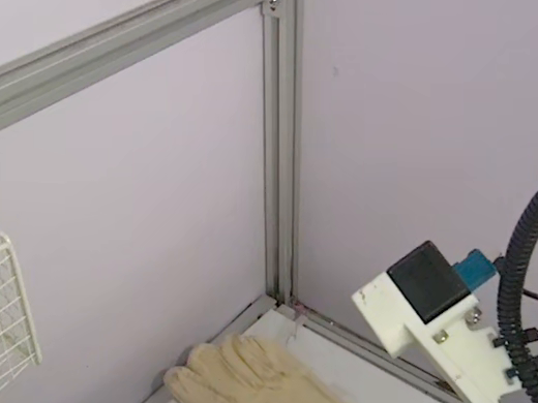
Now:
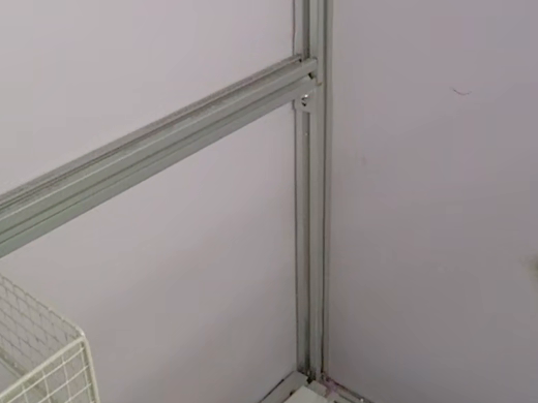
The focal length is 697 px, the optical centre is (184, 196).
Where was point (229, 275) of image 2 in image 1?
[191, 193]
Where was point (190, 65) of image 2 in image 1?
out of view
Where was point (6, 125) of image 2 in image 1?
out of view
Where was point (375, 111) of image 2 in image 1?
[347, 15]
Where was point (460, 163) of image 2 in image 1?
[437, 70]
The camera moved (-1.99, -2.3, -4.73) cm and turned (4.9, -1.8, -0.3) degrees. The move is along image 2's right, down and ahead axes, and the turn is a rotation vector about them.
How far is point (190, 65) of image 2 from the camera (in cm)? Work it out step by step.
Match in image 1: out of view, so can't triangulate
Depth ~ 64.5 cm
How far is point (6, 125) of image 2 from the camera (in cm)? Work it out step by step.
Match in image 1: out of view, so can't triangulate
Depth ~ 51.8 cm
